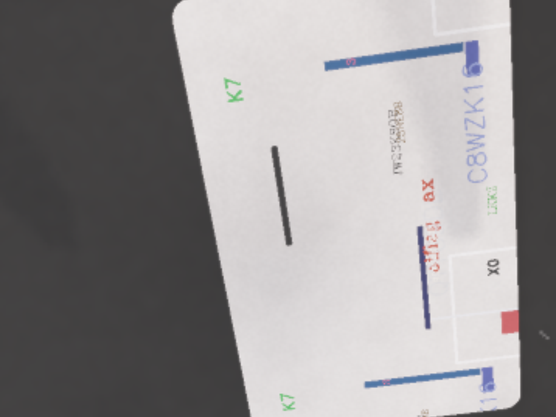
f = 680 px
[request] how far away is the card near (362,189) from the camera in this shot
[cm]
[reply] 12.0 cm.
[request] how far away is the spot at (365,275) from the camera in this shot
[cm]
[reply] 12.6 cm.
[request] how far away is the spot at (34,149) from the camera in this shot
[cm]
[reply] 12.0 cm.
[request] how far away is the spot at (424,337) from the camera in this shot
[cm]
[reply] 13.0 cm.
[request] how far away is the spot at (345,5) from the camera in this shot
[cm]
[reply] 10.9 cm.
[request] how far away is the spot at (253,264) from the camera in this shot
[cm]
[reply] 12.5 cm.
